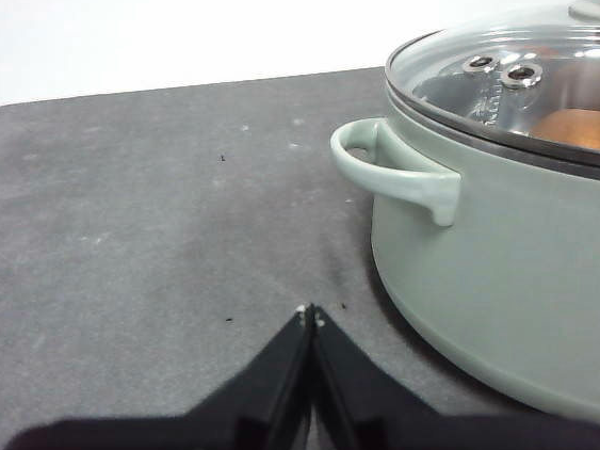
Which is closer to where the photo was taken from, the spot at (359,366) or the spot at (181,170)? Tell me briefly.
Pretty sure it's the spot at (359,366).
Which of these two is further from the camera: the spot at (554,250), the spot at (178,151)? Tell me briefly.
The farther one is the spot at (178,151).
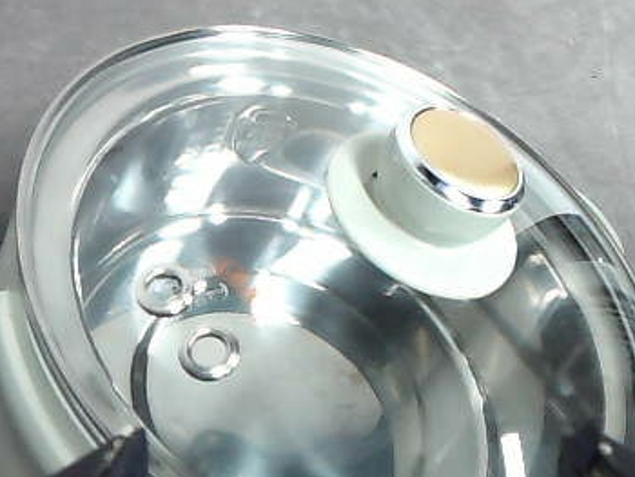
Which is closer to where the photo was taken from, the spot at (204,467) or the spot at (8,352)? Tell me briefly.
Pretty sure it's the spot at (8,352).
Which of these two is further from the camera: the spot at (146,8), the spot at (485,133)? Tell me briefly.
The farther one is the spot at (146,8).
